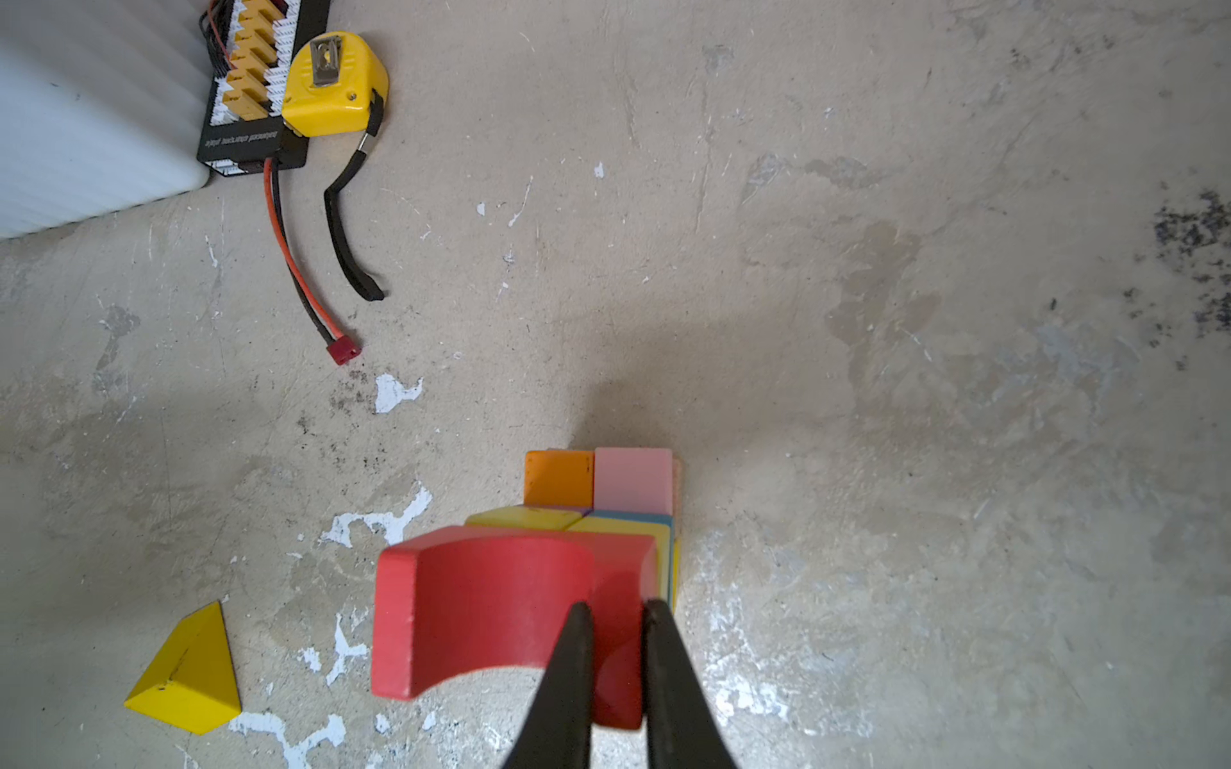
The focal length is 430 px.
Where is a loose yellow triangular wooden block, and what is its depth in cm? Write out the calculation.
Location: (184, 671)
Edges: (161, 647), (240, 701)
Span in pixels = √((240 − 161)² + (701 − 647)²) = 96 px
Actual span ≈ 4.9 cm
Distance from the camera = focal length × actual span ÷ span in pixels = 430 × 4.9 ÷ 96 = 21.9 cm
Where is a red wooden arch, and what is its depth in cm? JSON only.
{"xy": [479, 600], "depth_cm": 10.5}
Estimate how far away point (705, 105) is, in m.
0.23
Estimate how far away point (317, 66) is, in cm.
26.3
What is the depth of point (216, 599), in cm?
24.7
